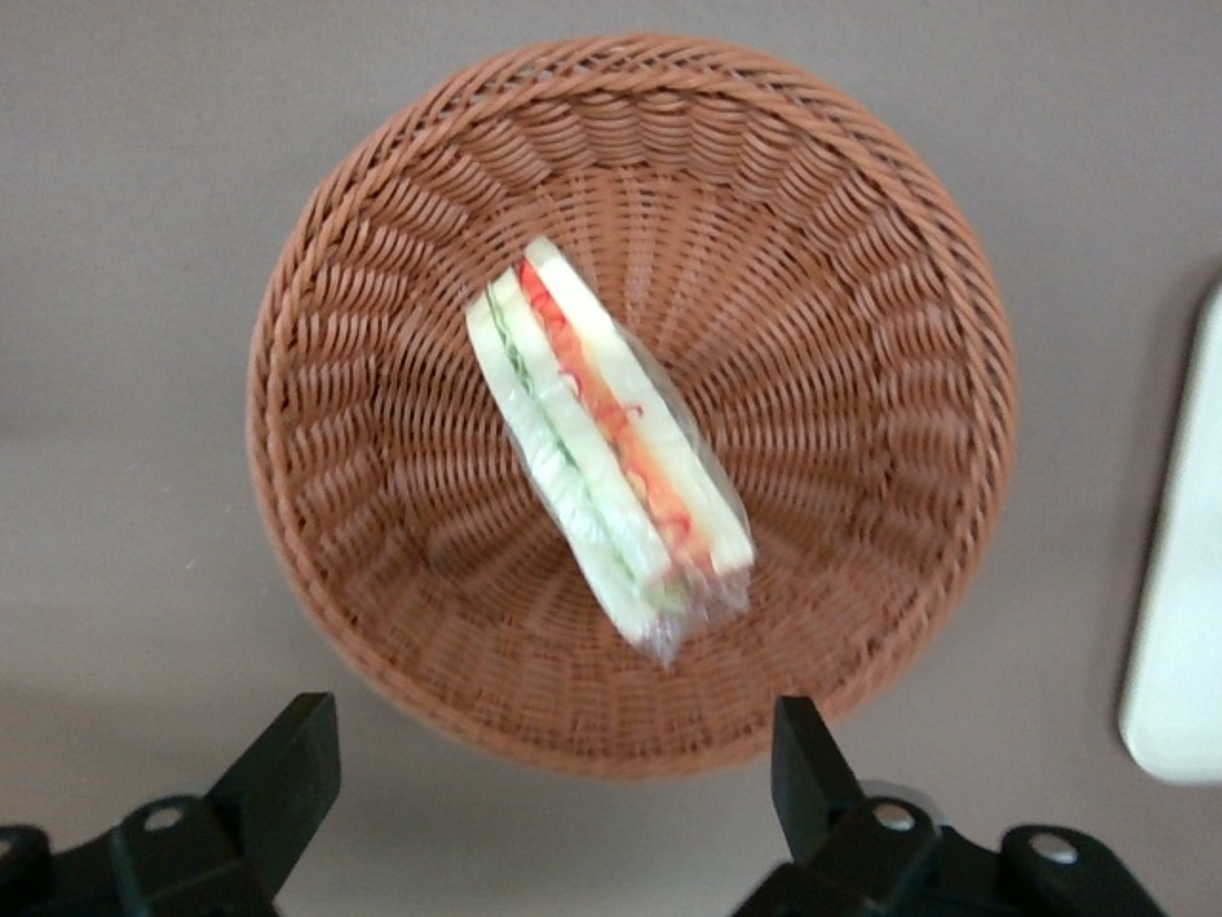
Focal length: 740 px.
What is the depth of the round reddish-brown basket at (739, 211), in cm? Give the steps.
Real span ≈ 28.3 cm
Edge pixels: (249, 405), (1012, 405)
Span in the image = 1012 - 249 = 763 px
Distance from the camera = focal length × real span / span in the image = 740 × 28.3 / 763 = 27.4 cm
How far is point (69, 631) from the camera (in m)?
0.360
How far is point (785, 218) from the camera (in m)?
0.295
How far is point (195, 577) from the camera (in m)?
0.353
